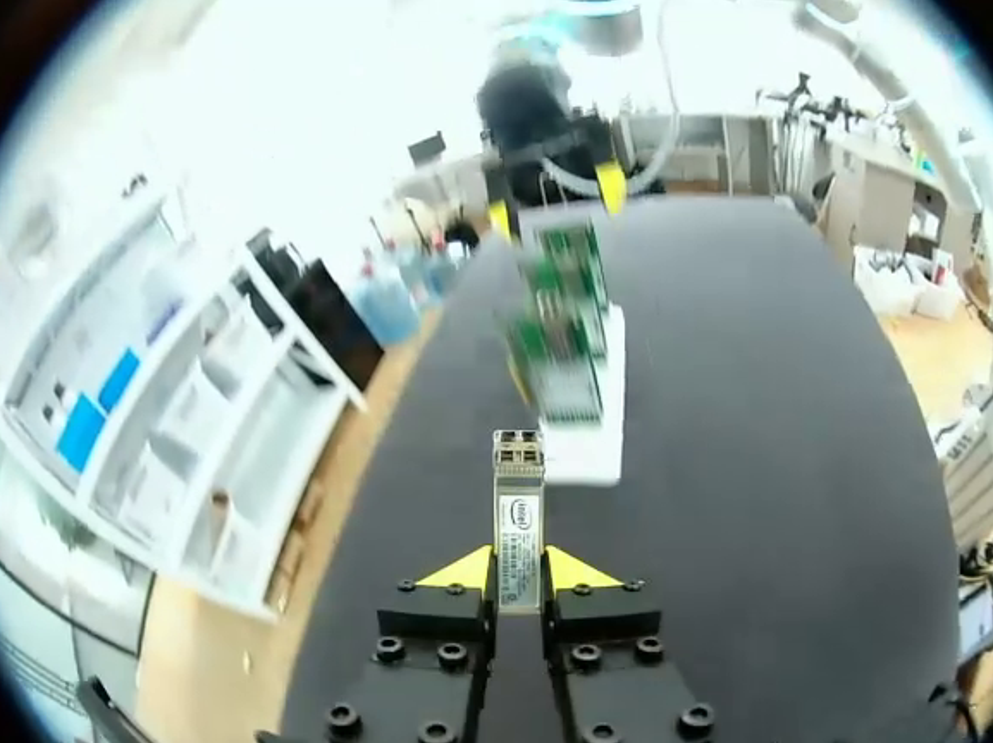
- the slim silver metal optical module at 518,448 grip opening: 1.4 centimetres
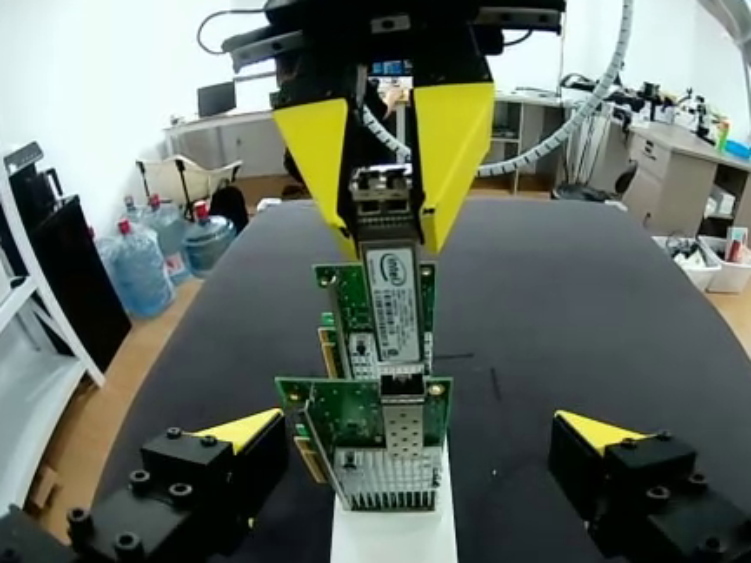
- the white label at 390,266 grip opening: 1.3 centimetres
